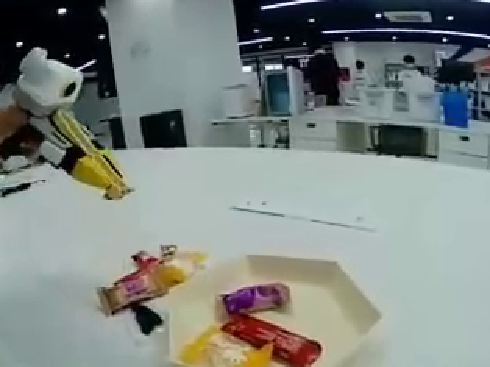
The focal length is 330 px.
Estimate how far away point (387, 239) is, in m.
0.462
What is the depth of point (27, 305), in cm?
42.0
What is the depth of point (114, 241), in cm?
59.8
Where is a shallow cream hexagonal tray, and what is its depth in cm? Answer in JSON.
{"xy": [328, 311], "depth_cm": 33.3}
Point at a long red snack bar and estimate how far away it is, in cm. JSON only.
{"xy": [297, 350], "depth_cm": 27.2}
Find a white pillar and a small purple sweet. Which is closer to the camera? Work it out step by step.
White pillar: pixel (172, 19), depth ≈ 264.9 cm
Small purple sweet: pixel (255, 299), depth ≈ 34.5 cm
Depths: 34.5 < 264.9
Closer to the camera: small purple sweet
